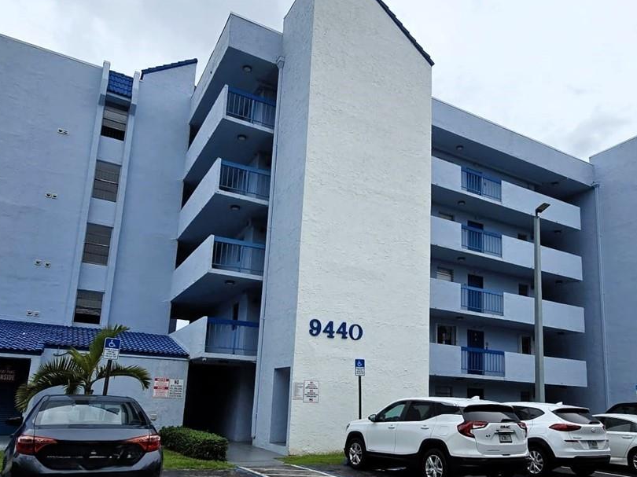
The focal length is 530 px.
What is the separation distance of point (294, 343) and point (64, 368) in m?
6.19

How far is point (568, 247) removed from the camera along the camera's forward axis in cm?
2775

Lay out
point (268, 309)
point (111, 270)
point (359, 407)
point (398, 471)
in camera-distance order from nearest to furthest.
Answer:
point (398, 471) < point (359, 407) < point (268, 309) < point (111, 270)

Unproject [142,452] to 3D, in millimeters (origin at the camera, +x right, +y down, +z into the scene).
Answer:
(-2230, 2768, 6687)

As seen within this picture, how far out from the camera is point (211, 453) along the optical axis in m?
12.8

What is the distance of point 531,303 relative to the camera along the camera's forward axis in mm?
23358

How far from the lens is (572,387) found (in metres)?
24.0

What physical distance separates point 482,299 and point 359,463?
1235 centimetres

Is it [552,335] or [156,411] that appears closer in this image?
[156,411]

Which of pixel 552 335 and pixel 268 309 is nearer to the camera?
pixel 268 309

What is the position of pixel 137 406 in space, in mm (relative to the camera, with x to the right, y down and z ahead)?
(-2644, 2522, 7805)

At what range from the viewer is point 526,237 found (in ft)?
89.0

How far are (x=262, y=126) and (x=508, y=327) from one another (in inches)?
563

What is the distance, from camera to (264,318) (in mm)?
18303

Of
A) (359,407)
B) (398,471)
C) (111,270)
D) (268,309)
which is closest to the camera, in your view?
(398,471)

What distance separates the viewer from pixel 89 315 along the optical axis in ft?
74.7

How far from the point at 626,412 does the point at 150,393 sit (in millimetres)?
16188

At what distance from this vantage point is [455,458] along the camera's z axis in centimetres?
924

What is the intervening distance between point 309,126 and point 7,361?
13753 mm

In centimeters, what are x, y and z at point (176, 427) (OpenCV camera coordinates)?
(-452, 616, 1685)

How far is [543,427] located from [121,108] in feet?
74.7

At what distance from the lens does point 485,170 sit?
26.6 meters
